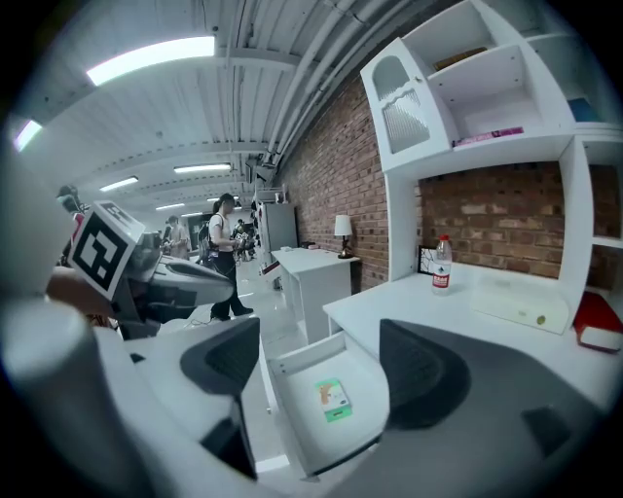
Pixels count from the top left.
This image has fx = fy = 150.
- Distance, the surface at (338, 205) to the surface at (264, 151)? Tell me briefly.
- Close to 234.1 centimeters.
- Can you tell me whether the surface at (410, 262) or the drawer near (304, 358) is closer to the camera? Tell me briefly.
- The drawer near (304, 358) is nearer.
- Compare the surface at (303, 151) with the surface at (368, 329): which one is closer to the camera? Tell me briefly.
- I'd say the surface at (368, 329).
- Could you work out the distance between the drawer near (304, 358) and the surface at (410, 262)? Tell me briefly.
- My estimate is 67.3 centimeters.
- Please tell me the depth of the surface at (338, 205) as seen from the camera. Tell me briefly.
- Depth: 146.3 centimeters.
